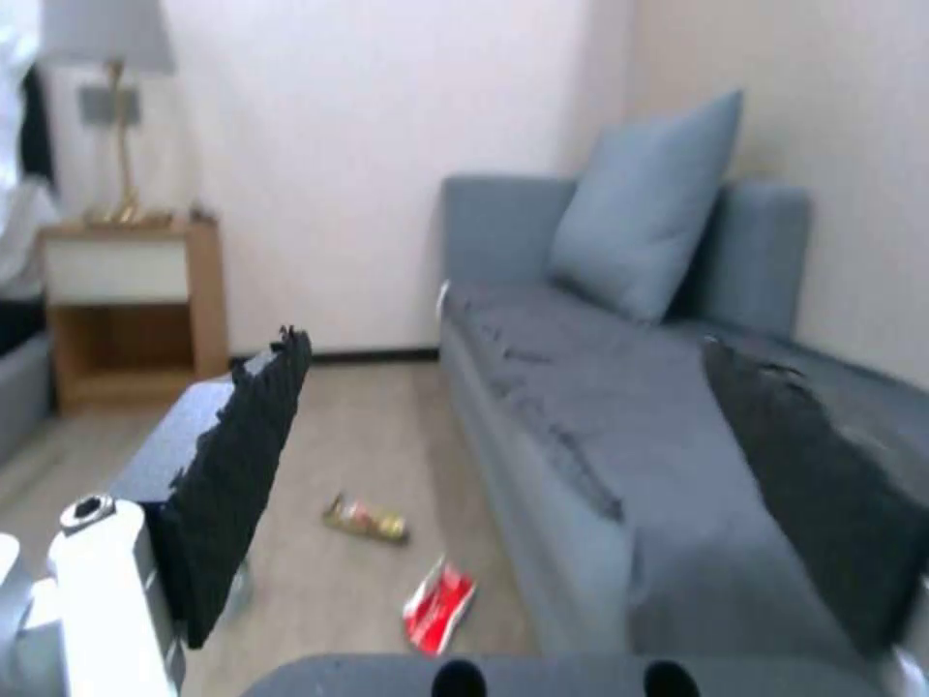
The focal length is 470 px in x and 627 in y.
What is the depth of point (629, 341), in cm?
108.0
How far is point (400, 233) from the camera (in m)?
1.854
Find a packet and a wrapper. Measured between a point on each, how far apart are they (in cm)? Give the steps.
Packet: at (437, 607), depth: about 83.7 cm
Wrapper: at (366, 520), depth: about 105.2 cm
Offset in the image plane: about 18.2 cm
Depth offset = 105.2 - 83.7 = 21.5 cm
Distance = sqrt(offset in the image plane^2 + depth offset^2) = sqrt(18.2^2 + 21.5^2) = 28.2 cm
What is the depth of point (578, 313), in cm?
126.4
